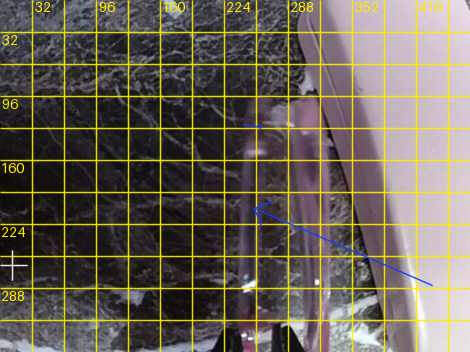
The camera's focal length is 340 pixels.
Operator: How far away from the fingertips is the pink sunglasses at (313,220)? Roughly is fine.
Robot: 5 cm
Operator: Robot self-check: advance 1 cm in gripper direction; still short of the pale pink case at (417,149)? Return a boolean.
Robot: true
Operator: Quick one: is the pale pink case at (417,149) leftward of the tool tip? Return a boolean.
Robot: false
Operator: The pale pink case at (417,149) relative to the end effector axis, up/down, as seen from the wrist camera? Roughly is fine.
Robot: 5 cm up
